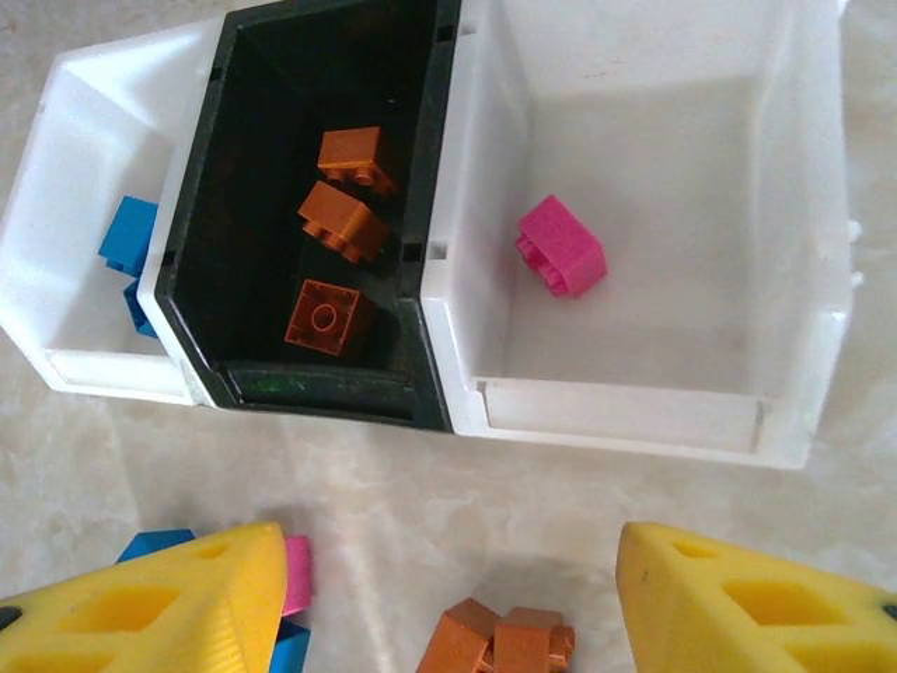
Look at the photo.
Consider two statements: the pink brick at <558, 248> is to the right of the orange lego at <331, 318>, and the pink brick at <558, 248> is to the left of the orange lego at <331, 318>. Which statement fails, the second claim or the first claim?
the second claim

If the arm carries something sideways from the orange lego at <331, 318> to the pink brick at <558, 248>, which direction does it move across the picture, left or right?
right

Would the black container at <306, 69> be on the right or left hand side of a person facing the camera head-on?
right

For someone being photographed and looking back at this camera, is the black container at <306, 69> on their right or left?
right

